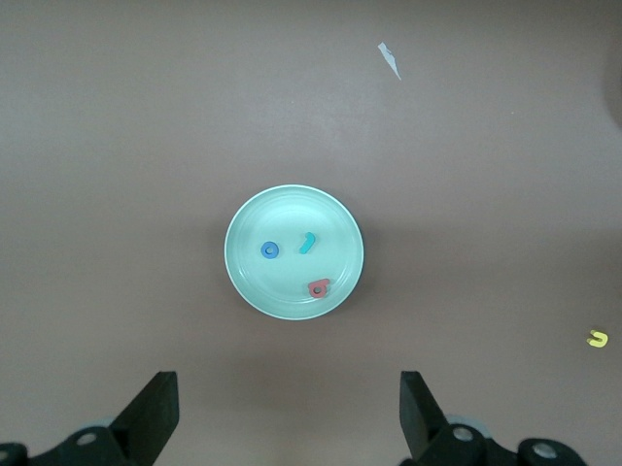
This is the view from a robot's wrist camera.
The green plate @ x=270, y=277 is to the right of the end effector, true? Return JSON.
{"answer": false}
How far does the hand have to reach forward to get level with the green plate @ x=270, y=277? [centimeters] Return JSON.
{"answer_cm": 39.8}
